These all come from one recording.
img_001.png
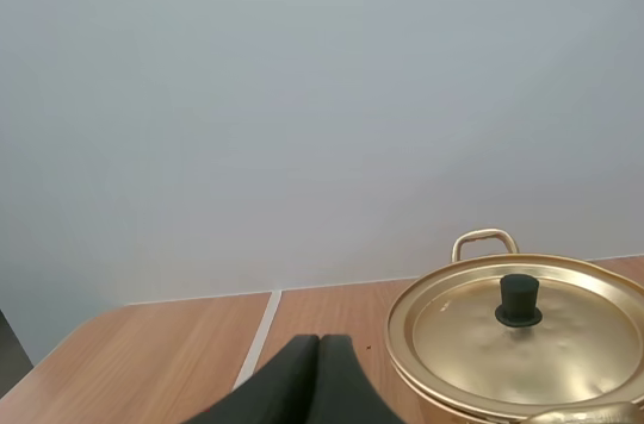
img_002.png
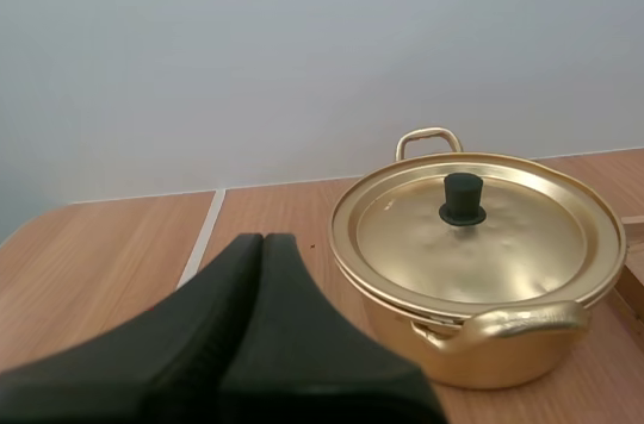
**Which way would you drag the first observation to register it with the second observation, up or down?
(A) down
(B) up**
B

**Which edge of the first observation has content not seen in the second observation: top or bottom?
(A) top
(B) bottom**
A

